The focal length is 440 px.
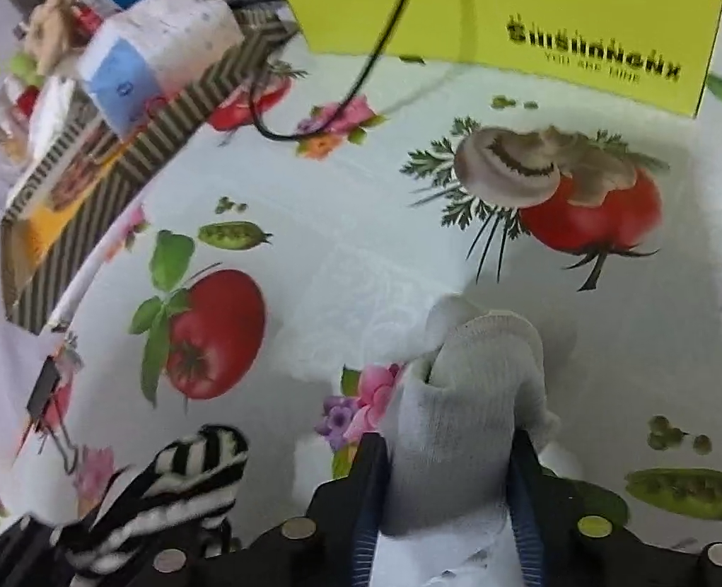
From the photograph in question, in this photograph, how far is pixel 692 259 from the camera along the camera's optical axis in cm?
13.8

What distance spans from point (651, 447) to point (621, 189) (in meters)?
0.112

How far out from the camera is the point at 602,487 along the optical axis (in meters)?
0.118

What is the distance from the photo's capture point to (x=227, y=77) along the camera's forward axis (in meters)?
0.305

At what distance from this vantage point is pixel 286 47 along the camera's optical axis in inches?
12.45

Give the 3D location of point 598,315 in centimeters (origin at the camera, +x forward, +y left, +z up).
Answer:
(14.4, -8.7, -0.7)

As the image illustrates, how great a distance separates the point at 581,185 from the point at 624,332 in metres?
0.071

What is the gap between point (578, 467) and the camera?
0.124 m

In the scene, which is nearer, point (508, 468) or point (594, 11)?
point (508, 468)

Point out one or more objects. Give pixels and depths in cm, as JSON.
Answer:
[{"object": "white sock", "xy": [463, 416], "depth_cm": 9.8}]

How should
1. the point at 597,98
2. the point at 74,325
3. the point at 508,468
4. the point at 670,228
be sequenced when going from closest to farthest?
1. the point at 508,468
2. the point at 670,228
3. the point at 597,98
4. the point at 74,325

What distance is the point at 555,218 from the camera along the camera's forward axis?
16.8 cm

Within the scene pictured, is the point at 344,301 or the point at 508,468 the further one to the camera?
the point at 344,301

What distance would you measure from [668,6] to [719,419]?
17.5 cm

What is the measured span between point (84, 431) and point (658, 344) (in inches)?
11.92

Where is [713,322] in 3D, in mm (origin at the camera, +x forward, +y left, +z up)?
(125, -132, -8)

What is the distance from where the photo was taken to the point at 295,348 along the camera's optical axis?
0.186m

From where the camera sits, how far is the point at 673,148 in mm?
163
